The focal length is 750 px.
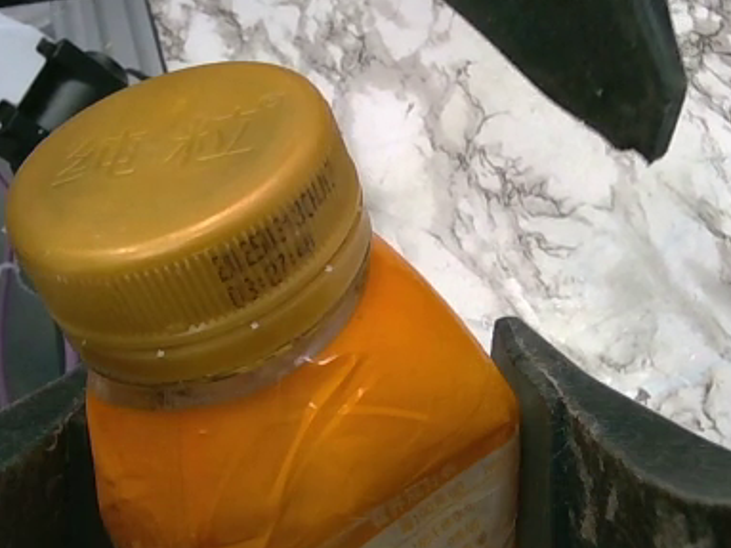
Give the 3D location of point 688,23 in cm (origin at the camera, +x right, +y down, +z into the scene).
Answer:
(22.3, -17.2, 50.2)

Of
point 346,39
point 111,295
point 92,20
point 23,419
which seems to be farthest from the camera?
point 92,20

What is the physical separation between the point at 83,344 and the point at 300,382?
24mm

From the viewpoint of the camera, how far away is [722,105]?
468mm

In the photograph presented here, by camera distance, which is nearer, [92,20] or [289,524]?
[289,524]

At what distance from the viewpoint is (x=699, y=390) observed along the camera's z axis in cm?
40.3

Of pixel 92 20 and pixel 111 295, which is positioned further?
pixel 92 20

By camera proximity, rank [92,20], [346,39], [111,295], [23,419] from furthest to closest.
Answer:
[92,20] → [346,39] → [23,419] → [111,295]

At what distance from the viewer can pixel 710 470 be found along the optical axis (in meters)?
0.072

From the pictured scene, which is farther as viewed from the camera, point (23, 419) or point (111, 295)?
point (23, 419)

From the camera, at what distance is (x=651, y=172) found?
463 mm

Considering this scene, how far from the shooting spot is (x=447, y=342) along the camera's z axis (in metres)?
0.101

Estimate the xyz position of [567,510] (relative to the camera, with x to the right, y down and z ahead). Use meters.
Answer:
(0.024, 0.028, 0.090)

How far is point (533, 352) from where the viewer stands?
0.119m

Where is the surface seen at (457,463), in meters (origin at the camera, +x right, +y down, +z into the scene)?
(0.012, 0.025, 0.100)

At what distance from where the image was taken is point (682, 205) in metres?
0.449

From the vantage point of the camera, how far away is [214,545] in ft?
0.284

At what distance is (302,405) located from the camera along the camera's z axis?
8.7cm

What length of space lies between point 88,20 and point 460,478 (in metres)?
0.688

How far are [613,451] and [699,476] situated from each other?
0.44 inches

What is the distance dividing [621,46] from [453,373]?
4.8 centimetres

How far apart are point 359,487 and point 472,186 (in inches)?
16.48
